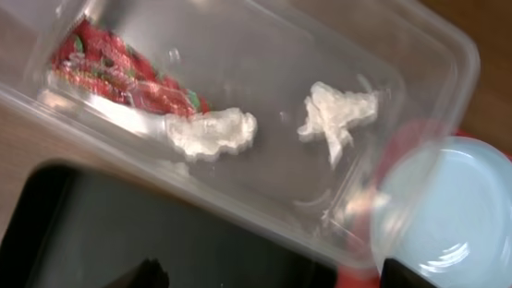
the plate at (465,244) side relative to gripper (left/right) = right
forward reach from the gripper tips to the plate at (465,244) (cm) = 18.5
